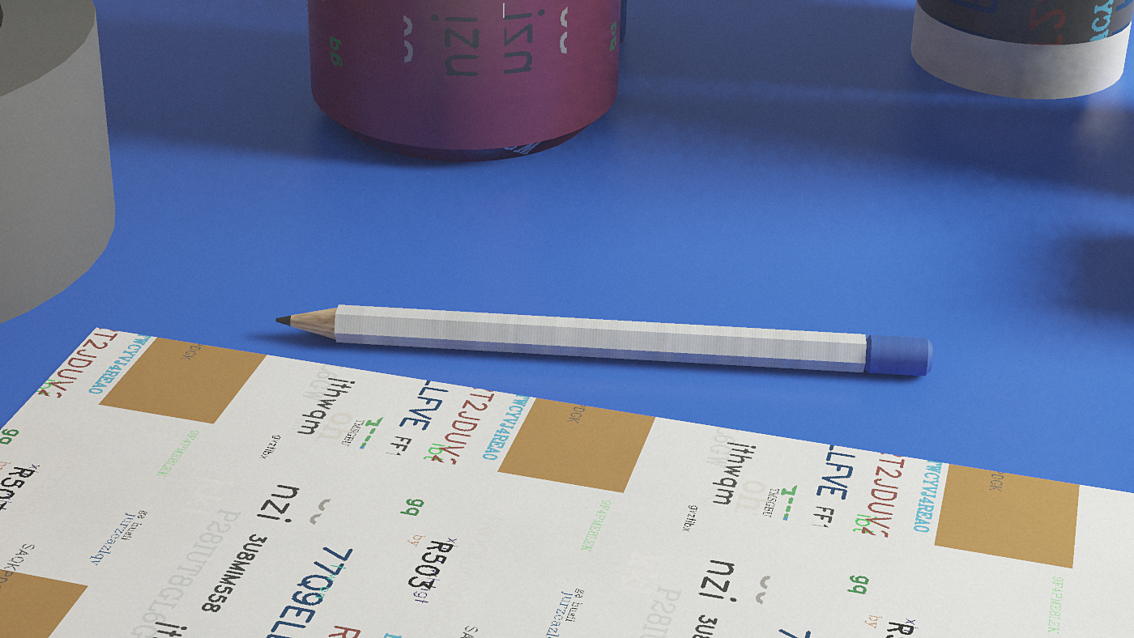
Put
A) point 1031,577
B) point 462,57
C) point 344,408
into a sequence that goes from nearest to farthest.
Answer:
point 1031,577
point 344,408
point 462,57

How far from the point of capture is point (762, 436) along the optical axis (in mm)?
384

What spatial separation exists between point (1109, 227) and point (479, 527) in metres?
0.184

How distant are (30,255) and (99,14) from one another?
0.164 metres

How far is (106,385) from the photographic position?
1.295ft

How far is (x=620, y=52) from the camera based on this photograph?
547mm

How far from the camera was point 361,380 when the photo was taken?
1.307ft

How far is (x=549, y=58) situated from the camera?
47.3 cm

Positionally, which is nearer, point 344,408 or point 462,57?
point 344,408

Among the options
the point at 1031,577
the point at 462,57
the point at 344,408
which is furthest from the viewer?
the point at 462,57

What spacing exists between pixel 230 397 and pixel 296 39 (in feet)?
0.596

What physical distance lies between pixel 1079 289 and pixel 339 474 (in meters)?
0.169

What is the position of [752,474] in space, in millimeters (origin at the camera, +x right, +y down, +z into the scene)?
(34, 28, 373)

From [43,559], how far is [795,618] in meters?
0.127

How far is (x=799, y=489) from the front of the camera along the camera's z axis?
369 millimetres

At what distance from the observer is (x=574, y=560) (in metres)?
0.349

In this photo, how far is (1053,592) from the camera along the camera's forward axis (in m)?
0.344

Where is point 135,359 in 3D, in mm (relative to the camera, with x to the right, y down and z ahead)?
(-85, 8, 403)

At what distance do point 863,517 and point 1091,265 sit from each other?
0.115m

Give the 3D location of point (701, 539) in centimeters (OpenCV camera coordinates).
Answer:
(2.3, 3.8, 35.5)

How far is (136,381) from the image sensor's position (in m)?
0.396

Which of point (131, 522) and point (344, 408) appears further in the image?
point (344, 408)
